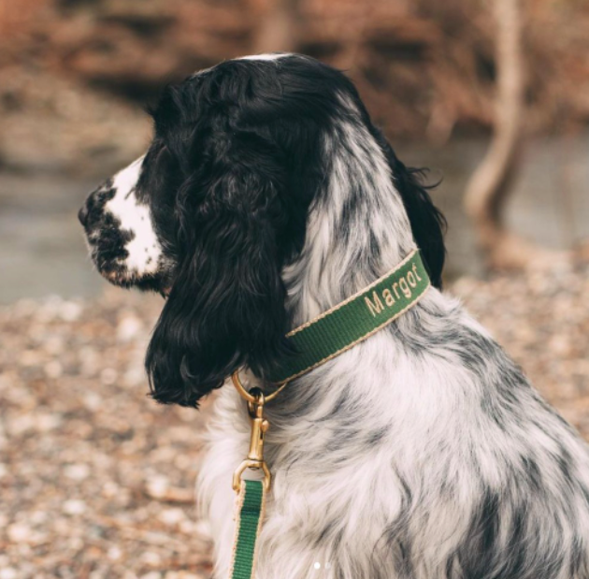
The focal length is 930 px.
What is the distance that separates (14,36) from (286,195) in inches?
603

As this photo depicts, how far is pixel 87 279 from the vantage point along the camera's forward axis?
8789 millimetres

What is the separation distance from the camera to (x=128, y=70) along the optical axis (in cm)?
1495

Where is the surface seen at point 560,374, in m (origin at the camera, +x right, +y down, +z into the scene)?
(1.56, 0.50, 5.48)

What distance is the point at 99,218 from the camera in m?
2.42

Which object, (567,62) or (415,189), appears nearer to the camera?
(415,189)

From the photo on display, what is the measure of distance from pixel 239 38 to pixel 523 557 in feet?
50.0

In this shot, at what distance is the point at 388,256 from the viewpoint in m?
2.21

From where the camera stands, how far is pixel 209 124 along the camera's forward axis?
2.20m

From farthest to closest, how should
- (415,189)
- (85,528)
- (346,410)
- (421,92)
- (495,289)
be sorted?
(421,92), (495,289), (85,528), (415,189), (346,410)

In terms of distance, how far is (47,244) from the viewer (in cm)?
955

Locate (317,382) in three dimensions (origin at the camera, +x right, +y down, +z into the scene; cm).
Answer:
(5, 22, 219)

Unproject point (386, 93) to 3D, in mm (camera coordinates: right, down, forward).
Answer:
(1506, -3211, 15258)

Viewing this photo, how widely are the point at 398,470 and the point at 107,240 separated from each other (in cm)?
94

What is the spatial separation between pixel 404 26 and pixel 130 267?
14332 millimetres

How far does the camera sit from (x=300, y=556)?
2152 millimetres

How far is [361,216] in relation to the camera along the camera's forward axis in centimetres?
222

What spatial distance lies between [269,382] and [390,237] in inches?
17.9

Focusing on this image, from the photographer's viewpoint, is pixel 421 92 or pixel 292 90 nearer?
pixel 292 90

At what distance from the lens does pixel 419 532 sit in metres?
2.07

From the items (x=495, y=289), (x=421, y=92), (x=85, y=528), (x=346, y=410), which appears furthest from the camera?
(x=421, y=92)

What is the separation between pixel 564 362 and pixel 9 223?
21.7 ft

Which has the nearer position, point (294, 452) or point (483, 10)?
point (294, 452)
